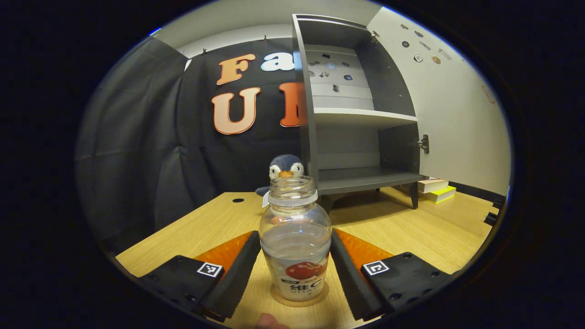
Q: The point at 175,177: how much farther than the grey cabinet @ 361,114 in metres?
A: 0.365
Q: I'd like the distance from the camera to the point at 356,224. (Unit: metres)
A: 0.356
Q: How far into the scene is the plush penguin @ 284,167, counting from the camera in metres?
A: 0.385
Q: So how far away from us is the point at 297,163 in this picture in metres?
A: 0.399
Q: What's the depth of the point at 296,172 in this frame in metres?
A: 0.393
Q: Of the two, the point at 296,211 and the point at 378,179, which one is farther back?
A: point at 378,179
